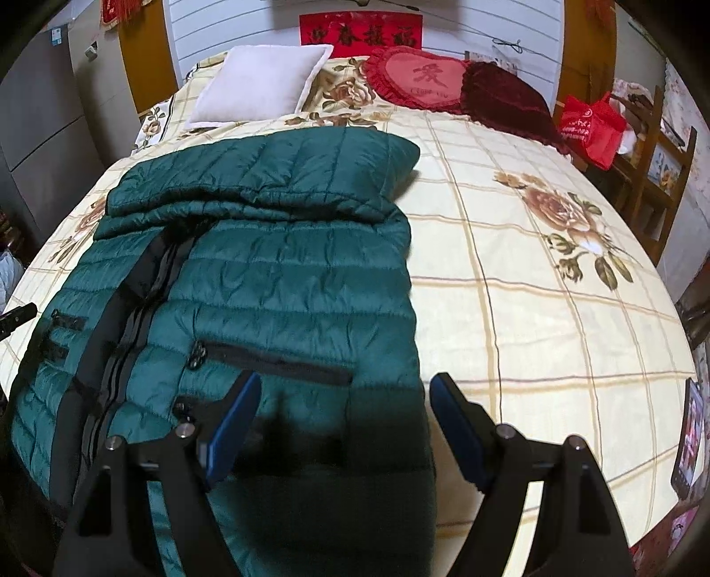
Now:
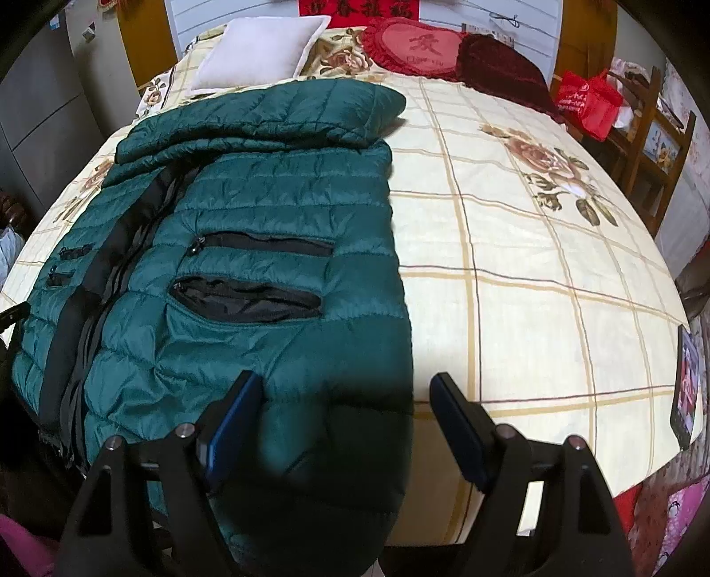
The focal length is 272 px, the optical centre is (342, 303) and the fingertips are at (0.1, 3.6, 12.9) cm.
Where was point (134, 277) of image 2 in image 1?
[132, 383]
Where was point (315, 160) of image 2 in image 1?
[325, 242]
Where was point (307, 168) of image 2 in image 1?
[317, 254]
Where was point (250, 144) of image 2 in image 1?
[249, 212]
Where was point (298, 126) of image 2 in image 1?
[304, 196]
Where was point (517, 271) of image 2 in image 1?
[540, 372]
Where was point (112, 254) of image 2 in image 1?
[106, 342]
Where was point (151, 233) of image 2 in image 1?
[145, 326]
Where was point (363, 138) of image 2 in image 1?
[379, 212]
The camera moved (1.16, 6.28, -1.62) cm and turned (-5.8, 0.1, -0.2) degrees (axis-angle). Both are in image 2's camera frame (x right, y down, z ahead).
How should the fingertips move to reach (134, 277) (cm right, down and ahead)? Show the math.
In image 1: (132, 383)
Lens distortion: too large to triangulate
Depth ≈ 16.5 cm
Right of the camera ≈ -16.2 cm
Down from the camera ≈ -2.0 cm
From the fingertips = (right, down, depth) - fingertips = (-16.2, -2.0, 16.5) - (0.1, 3.6, 12.9) = (-16.3, -5.6, 3.6) cm
Between the fingers? no
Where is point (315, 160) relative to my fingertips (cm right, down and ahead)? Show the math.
In image 1: (325, 242)
Lens distortion: too large to triangulate
Depth ≈ 23.6 cm
Right of the camera ≈ -2.7 cm
Down from the camera ≈ -13.7 cm
From the fingertips = (right, down, depth) - fingertips = (-2.7, -13.7, 23.6) - (0.1, 3.6, 12.9) = (-2.8, -17.3, 10.7) cm
Between the fingers? no
